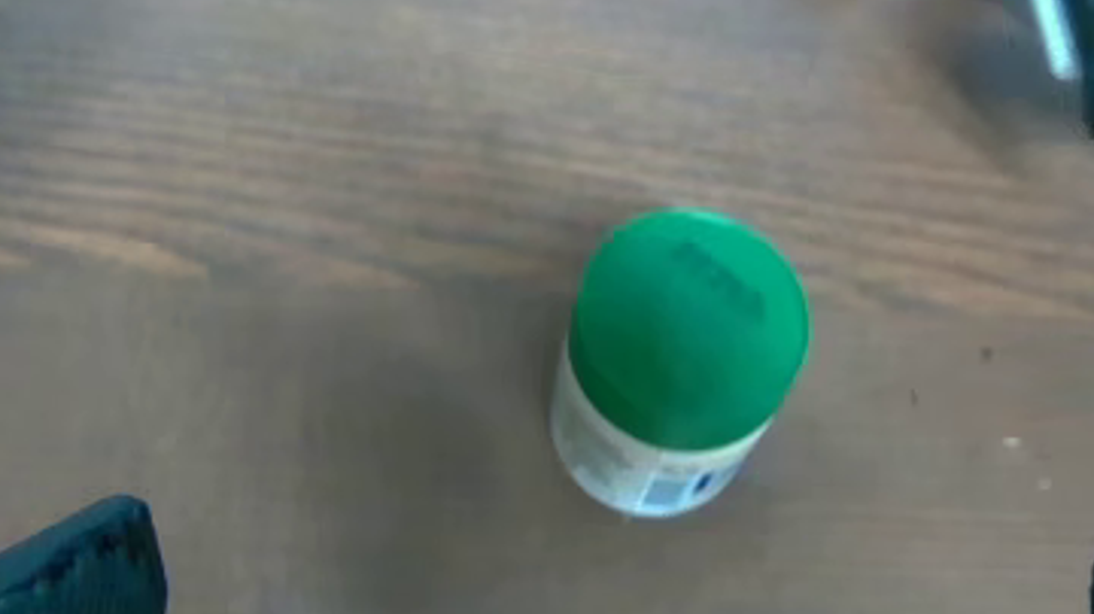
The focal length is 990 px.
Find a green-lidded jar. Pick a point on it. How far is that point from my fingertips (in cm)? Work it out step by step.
Where the fingertips would meet: at (613, 557), depth: about 9.5 cm
Green-lidded jar: at (685, 354), depth: about 26.5 cm
Forward = object depth - fingertip depth = 26.5 - 9.5 = 17.0 cm
Right of the fingertips: about 1.7 cm
Down from the fingertips: about 0.5 cm
Distance = sqrt(forward^2 + right^2 + down^2) = sqrt(17.0^2 + 1.7^2 + 0.5^2) = 17.1 cm
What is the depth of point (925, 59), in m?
0.47
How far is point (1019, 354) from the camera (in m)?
0.38
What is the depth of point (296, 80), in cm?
40.7
